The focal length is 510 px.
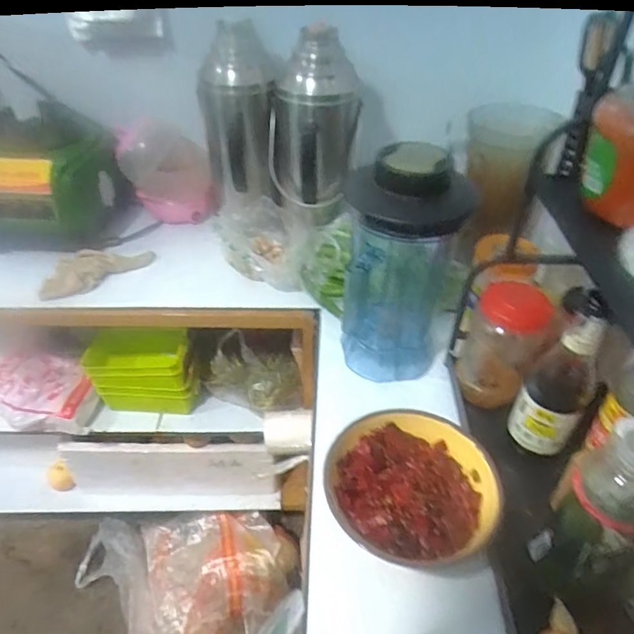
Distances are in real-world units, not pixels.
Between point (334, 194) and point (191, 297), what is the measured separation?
33.3 centimetres

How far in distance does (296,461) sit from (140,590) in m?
0.572

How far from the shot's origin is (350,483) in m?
0.554

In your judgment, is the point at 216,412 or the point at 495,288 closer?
the point at 495,288

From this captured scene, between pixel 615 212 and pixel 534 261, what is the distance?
188 millimetres

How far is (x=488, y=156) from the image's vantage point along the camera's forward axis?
2.703ft

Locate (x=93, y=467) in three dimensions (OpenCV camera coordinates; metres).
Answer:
(-0.558, 0.376, 1.263)

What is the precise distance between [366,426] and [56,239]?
2.280 feet

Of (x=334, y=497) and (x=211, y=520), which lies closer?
(x=334, y=497)

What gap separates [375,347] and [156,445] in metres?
0.677

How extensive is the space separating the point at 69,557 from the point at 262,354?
813 mm

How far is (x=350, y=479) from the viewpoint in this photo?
55.6cm

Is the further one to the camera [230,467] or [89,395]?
[230,467]

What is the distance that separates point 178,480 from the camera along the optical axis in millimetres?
1272

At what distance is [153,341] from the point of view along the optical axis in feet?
3.406

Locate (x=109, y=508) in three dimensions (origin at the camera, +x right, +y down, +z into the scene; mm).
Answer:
(-534, 491, 1298)

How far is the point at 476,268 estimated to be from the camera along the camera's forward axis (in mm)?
675

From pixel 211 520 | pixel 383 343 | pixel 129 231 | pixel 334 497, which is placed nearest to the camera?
pixel 334 497

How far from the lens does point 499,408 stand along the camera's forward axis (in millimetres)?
708

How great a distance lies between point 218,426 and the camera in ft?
3.525

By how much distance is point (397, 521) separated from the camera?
513mm

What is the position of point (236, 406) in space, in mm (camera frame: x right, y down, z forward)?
(-172, 190, 1076)

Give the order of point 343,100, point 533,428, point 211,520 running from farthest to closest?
point 211,520, point 343,100, point 533,428
